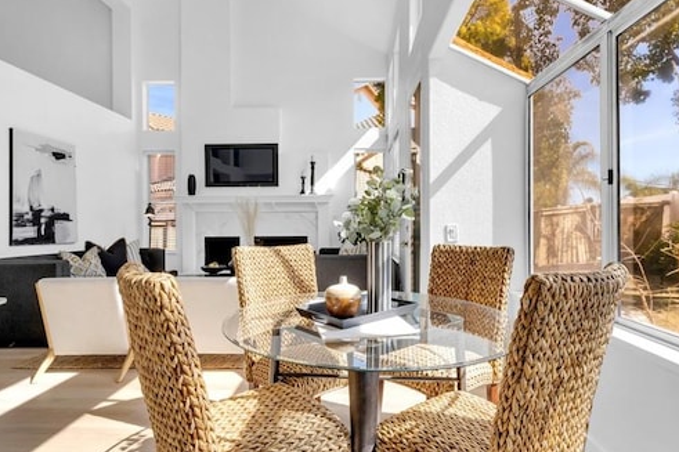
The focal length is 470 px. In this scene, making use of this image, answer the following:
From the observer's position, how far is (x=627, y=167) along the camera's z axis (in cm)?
205

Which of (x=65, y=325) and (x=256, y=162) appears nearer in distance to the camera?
(x=65, y=325)

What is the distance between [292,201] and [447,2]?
5044 millimetres

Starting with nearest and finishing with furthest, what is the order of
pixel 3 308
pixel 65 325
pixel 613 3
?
pixel 613 3 < pixel 65 325 < pixel 3 308

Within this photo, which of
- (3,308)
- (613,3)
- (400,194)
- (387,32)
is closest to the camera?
(400,194)

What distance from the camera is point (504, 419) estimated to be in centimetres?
106

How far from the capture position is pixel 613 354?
6.38 feet

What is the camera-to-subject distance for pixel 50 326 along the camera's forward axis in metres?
3.26

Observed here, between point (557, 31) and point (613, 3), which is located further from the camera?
point (557, 31)

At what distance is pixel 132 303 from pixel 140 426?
1.72 m

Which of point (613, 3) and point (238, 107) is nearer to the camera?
point (613, 3)

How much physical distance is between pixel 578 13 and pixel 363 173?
17.0 feet

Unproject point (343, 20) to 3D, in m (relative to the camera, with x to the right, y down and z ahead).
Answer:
(0.06, -3.01, 6.79)

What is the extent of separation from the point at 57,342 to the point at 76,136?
12.2ft

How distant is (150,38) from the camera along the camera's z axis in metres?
7.53

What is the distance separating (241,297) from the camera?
2.29 metres

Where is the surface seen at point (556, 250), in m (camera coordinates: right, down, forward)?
(1.31, 0.15, 2.80)

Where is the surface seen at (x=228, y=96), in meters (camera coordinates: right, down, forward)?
(-1.73, -2.05, 7.38)

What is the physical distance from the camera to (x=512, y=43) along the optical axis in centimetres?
306

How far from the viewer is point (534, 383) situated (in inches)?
40.3

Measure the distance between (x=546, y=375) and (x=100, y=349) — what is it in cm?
316

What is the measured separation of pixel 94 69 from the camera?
735 centimetres

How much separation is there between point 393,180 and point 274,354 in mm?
747
